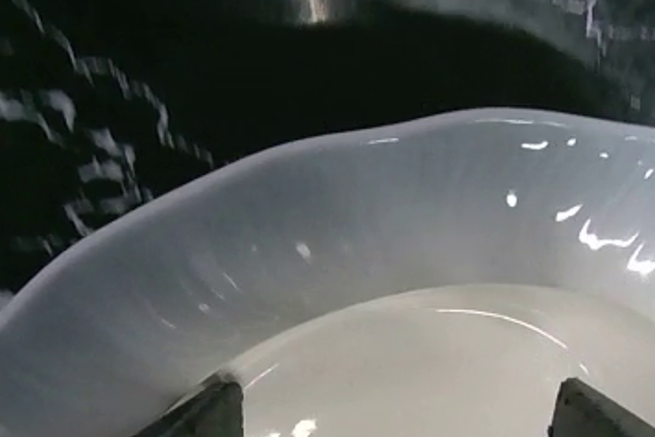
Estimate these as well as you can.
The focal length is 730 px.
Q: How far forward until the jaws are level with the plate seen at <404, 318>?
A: 0.7 inches along the approach axis.
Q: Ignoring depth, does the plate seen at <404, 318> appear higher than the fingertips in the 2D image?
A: Yes.
